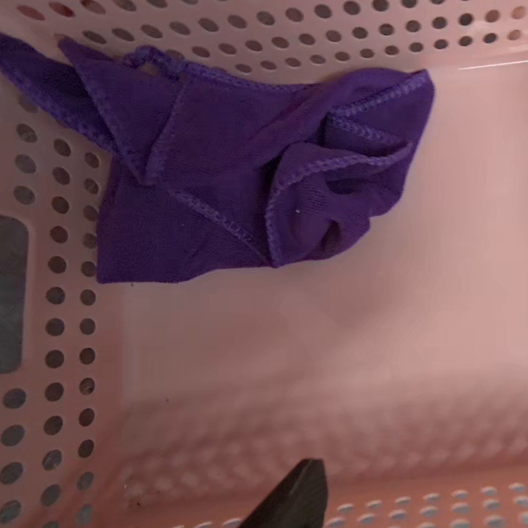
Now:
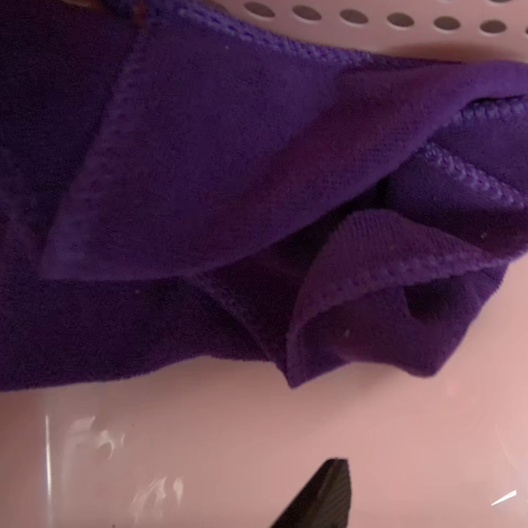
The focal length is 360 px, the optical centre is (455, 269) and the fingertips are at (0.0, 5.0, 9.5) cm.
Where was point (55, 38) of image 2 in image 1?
[146, 88]
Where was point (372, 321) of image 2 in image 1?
[311, 204]
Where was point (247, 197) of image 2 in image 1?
[241, 144]
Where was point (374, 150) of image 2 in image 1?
[302, 114]
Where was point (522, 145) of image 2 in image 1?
[397, 114]
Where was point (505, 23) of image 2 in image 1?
[372, 49]
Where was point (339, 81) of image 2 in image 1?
[289, 98]
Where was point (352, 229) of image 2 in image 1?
[292, 150]
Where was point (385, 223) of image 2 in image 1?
[310, 147]
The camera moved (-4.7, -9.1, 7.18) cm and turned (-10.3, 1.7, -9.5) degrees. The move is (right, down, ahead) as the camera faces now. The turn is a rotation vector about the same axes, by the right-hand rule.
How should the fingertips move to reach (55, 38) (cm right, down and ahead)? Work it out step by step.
Match in image 1: (146, 88)
Lens distortion: small, but non-square pixels can throw off triangulation
Estimated depth ~ 8.3 cm
Right of the camera ~ -9.3 cm
Down from the camera ~ -5.0 cm
Offset = (right, down, depth) - fingertips = (-9.3, -5.0, 8.3) - (0.0, 5.0, 9.5) = (-9.3, -10.0, -1.2) cm
Would closing now pinch that exact spot? no
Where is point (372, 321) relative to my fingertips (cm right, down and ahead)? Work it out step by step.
Match in image 1: (311, 204)
Lens distortion: small
Corrected for the turn = (311, 204) rotated by (10.3, -1.7, 9.5) degrees = (309, 107)
Disparity in y = 107 - 321 = -214 px
Pixels from centre = 107 - 269 = -162 px
Depth = (focal length * move down - pixels from centre * move ahead) / disparity = (360 * (-9.1) - (-162) * 7.18) / (-214) = (-3276 - (-1163.16)) / (-214) = -2112.84 / (-214) = 9.9 cm
Right of the camera = (x - centre x) * depth / focal length = (372 - 455) * 9.9 / 360 = -2.3 cm
Down from the camera = (y - centre y) * depth / focal length = (321 - 269) * 9.9 / 360 = 1.4 cm
Offset = (right, down, depth) - fingertips = (-2.3, 1.4, 9.9) - (0.0, 5.0, 9.5) = (-2.3, -3.6, 0.4) cm
Would closing now pinch that exact spot? no
